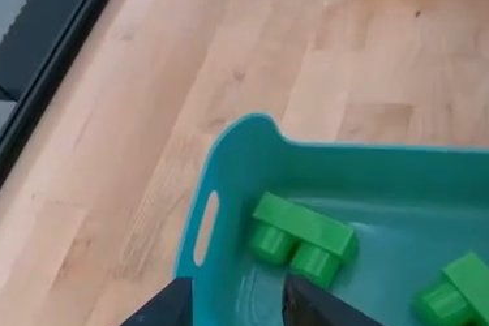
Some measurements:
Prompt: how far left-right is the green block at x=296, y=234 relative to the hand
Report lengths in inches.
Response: Roughly 1.9 in to the right.

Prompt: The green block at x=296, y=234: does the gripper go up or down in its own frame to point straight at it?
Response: Go down.

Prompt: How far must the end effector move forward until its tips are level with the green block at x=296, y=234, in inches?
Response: 5.7 in along the approach axis.

